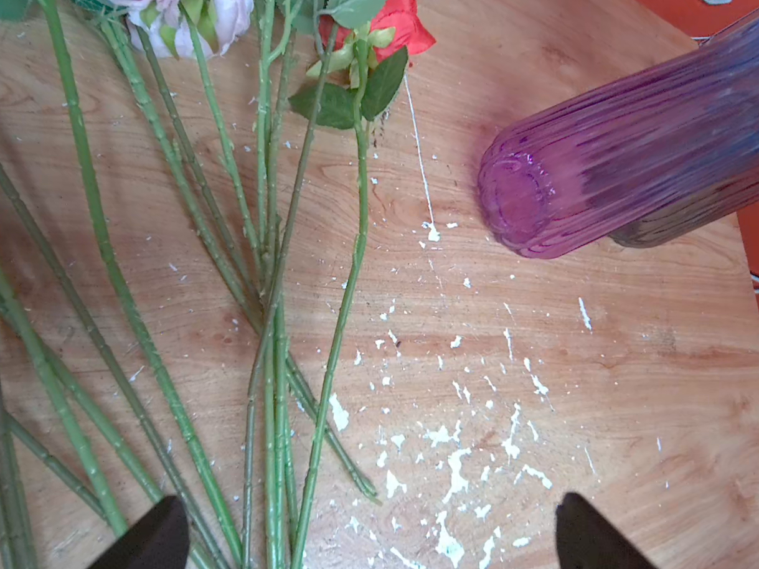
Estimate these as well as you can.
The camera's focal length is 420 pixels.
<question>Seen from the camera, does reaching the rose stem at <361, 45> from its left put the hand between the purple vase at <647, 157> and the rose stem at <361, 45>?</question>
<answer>no</answer>
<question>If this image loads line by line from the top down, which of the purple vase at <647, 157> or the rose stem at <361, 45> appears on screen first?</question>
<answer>the rose stem</answer>
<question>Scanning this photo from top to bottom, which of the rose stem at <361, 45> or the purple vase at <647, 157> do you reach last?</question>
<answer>the purple vase</answer>
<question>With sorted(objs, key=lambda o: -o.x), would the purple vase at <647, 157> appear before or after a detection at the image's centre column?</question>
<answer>before</answer>
